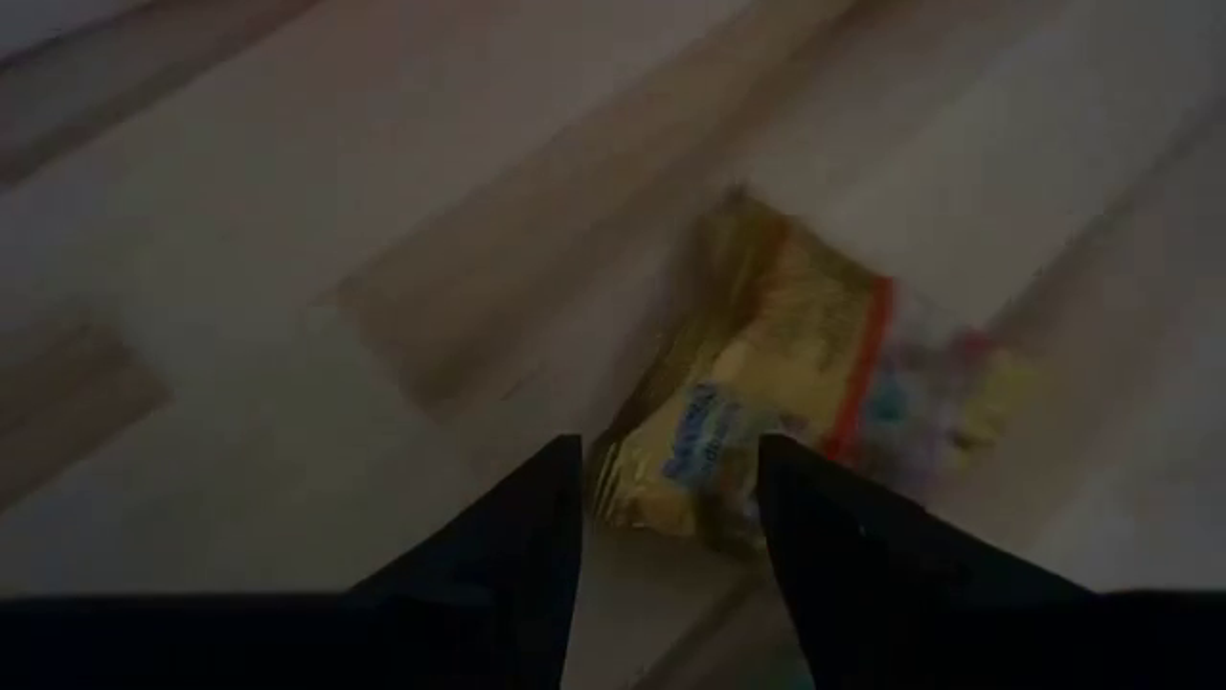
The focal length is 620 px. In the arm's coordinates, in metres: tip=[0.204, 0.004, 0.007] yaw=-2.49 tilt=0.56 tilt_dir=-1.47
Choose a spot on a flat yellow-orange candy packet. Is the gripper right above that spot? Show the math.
Flat yellow-orange candy packet: pixel (815, 374)
Going straight down, the gripper lands at: (662, 456)
Error right in the image ≈ 0.031 m
Error up in the image ≈ 0.016 m
Image right, in the arm's axes = (cos(yaw), sin(yaw)) = (cos(-2.49), sin(-2.49)) = (-0.795, -0.606)
Image up, in the arm's axes = (-sin(yaw), cos(yaw)) = (0.606, -0.795)
Move = error right × image right + error up × image up = 0.031 × (-0.795, -0.606) + 0.016 × (0.606, -0.795) = (-0.015, -0.032) m
New position = tip + move = (0.204, 0.004) + (-0.015, -0.032) = (0.189, -0.028) m
Length of the move = √((-0.015)² + (-0.032)²) = 0.035 m
Lined up (within 0.02 m)? 0.035 ≥ 0.02, so no
